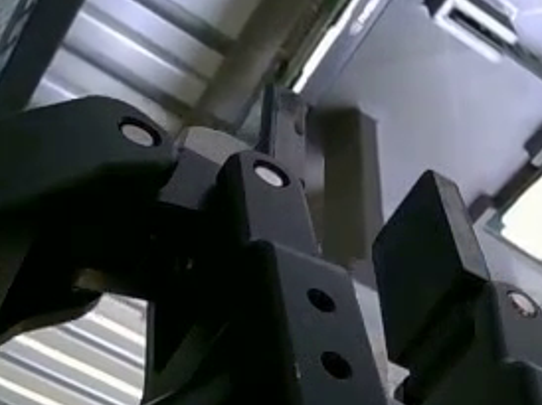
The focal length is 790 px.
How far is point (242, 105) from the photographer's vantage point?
0.363 metres

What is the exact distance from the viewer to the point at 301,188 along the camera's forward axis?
11.2 cm

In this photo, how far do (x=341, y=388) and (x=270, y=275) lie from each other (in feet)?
0.055

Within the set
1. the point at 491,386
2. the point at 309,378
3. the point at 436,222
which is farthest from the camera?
the point at 436,222

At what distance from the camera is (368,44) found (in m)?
0.344

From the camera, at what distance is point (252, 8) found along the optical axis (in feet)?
1.132

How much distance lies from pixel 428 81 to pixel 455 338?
0.812 ft

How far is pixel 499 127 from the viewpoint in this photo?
0.360 metres

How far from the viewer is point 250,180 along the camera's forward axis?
108mm

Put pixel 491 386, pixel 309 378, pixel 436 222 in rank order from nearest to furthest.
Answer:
pixel 309 378 < pixel 491 386 < pixel 436 222

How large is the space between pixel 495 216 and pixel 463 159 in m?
0.032

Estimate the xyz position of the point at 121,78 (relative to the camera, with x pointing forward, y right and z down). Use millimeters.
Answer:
(369, -69, -58)

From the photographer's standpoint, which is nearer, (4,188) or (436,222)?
(4,188)

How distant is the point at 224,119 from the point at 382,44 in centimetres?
8.1

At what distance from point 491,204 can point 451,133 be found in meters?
0.044

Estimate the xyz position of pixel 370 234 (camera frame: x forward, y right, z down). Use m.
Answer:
(0.274, 0.035, 0.011)

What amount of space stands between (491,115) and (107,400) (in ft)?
0.937

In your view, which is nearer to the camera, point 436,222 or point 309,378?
point 309,378

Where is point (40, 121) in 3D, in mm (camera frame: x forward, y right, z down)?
(101, -29, -10)

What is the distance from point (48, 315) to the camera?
10.7 centimetres

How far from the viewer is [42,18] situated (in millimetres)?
334

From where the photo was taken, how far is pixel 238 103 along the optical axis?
14.30 inches
